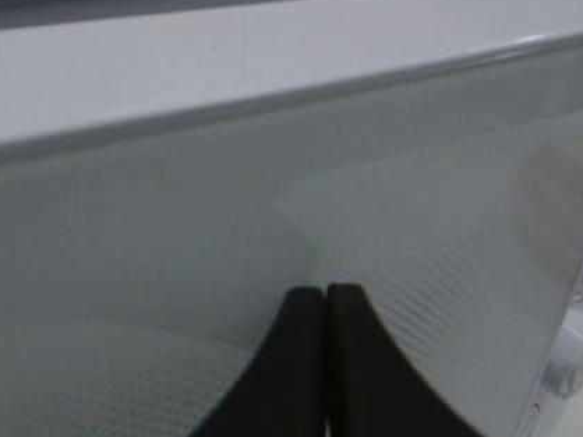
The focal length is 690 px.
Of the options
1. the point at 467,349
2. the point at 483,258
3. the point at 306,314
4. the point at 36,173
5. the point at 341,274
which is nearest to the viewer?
the point at 36,173

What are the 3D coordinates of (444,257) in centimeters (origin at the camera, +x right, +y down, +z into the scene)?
(3.3, 0.8, 14.8)

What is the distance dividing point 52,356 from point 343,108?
0.056 meters

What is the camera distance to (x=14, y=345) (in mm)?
94

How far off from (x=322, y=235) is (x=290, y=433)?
4.9cm

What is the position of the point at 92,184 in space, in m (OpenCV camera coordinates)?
(-0.025, -0.004, 0.089)

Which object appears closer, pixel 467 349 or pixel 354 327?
pixel 354 327

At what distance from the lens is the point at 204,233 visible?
10.4 cm

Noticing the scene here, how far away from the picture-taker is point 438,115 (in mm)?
122

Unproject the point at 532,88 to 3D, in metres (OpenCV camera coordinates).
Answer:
(0.048, -0.026, 0.134)

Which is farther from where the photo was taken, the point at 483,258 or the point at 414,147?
the point at 483,258

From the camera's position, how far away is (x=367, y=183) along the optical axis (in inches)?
4.72

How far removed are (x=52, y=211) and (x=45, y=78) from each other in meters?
0.018

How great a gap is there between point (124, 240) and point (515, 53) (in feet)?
0.256

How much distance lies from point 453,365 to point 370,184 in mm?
80

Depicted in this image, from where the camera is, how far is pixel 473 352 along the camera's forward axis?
18.4 centimetres

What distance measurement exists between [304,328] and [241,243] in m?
0.018

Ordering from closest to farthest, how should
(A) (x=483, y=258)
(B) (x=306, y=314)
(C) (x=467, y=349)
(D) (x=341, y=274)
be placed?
(B) (x=306, y=314) → (D) (x=341, y=274) → (A) (x=483, y=258) → (C) (x=467, y=349)

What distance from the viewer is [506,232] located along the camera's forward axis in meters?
0.160

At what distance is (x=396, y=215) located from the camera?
130 mm

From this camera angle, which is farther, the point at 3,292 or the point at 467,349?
the point at 467,349

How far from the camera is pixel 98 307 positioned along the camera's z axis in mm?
99

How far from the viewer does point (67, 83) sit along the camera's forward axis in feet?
0.300
